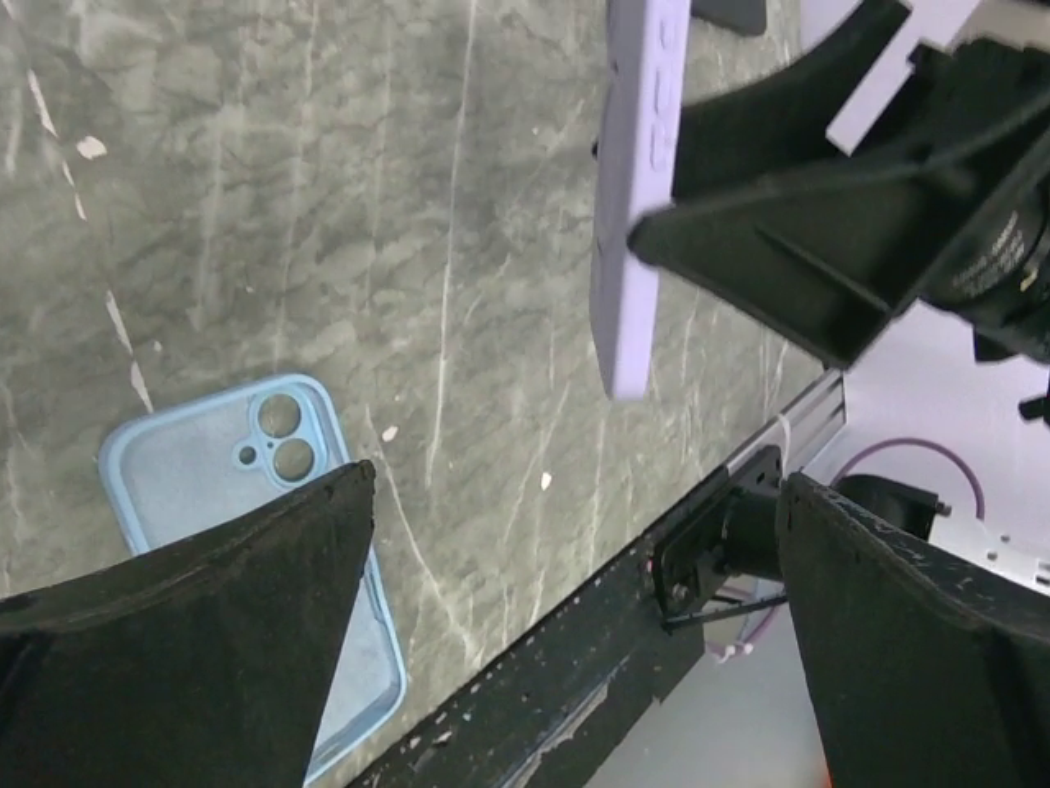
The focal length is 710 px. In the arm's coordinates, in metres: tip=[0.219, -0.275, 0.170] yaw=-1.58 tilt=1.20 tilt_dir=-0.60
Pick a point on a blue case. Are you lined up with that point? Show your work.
Blue case: at (196, 463)
Going straight down, the gripper lands at: (209, 443)
Error right in the image: about -0.004 m
Error up in the image: about -0.006 m
Image right, in the arm's axes = (cos(yaw), sin(yaw)) = (cos(-1.58), sin(-1.58)) = (-0.009, -1.000)
Image up, in the arm's axes = (-sin(yaw), cos(yaw)) = (1.000, -0.009)
Move = error right * image right + error up * image up = -0.004 * (-0.009, -1.000) + (-0.006) * (1.000, -0.009) = (-0.006, 0.004) m
Goal = tip + move = (0.219, -0.275) + (-0.006, 0.004) = (0.213, -0.271) m
Length of the move = sqrt((-0.006)^2 + 0.004^2) = 0.007 m
Lined up (within 0.02 m)? 0.007 < 0.02, so yes
